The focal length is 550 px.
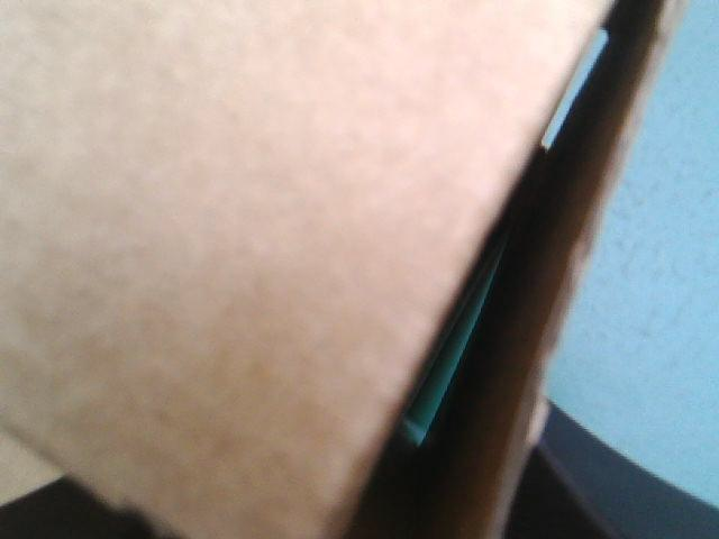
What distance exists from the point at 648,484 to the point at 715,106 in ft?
0.647

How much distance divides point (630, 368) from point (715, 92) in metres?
0.113

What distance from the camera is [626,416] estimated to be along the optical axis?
213 mm

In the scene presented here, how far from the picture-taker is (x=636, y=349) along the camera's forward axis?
0.215 meters

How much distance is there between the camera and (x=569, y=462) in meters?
0.078

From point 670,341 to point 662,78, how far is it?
104 millimetres

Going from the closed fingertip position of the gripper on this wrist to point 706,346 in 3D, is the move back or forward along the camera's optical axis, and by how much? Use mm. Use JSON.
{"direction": "forward", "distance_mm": 89}

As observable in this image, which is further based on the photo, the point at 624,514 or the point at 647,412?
the point at 647,412

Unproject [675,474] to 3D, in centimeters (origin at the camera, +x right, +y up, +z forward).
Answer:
(11.8, -8.6, 20.8)

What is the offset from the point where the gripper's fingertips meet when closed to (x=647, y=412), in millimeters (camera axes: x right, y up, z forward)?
(108, -32, 90)

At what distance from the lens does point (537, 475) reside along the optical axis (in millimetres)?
78

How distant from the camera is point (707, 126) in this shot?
0.219m

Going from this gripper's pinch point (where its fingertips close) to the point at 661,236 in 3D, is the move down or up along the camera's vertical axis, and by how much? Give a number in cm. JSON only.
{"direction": "up", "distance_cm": 3.5}

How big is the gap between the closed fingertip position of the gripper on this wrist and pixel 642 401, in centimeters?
14.3

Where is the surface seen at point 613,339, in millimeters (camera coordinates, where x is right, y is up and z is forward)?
(99, -37, 217)

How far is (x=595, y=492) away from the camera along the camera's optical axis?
7.0 centimetres

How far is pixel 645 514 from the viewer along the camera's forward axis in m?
0.065

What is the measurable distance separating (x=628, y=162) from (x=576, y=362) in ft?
0.270

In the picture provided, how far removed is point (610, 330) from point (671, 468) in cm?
5.4

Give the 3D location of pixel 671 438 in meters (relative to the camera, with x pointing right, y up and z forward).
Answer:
(0.117, -0.073, 0.210)

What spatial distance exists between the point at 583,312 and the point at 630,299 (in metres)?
0.018

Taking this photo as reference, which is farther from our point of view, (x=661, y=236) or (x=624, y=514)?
(x=661, y=236)

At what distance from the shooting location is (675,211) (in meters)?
0.219

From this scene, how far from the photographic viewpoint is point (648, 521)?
6.3 centimetres
